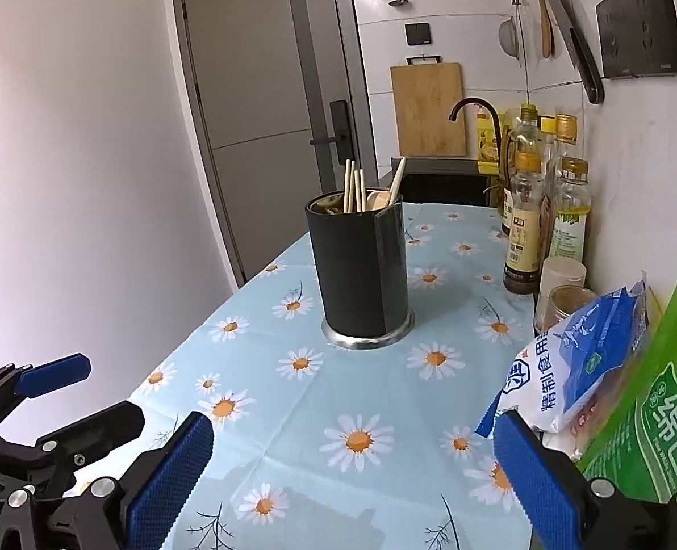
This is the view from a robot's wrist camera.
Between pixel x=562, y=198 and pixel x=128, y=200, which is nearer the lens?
Pixel x=562, y=198, I think.
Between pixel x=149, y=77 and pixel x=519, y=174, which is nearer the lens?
Pixel x=519, y=174, I think.
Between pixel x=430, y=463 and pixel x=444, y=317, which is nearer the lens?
Pixel x=430, y=463, I think.
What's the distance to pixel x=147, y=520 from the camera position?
It's about 5.9cm away.
